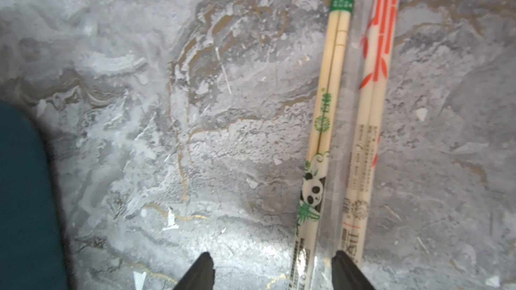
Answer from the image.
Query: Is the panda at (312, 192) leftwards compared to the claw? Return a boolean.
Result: False
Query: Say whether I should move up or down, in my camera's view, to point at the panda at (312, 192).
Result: Up
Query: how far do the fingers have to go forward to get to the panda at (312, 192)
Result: 2.8 centimeters
